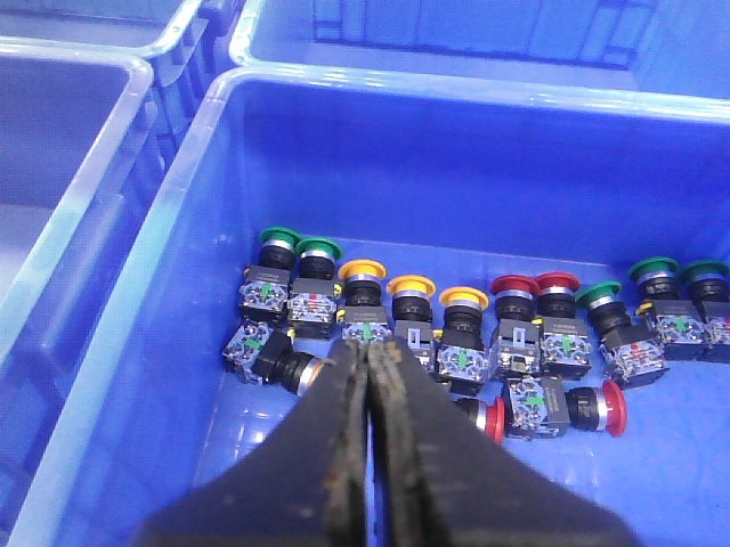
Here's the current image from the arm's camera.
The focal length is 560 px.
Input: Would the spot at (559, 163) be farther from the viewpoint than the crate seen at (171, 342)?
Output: Yes
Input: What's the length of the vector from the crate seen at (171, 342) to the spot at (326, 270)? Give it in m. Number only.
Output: 0.158
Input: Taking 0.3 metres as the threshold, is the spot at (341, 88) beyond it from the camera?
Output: Yes
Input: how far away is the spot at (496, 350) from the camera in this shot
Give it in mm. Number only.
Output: 403
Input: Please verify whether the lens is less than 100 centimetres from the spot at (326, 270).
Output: Yes
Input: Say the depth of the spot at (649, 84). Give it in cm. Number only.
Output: 63.6
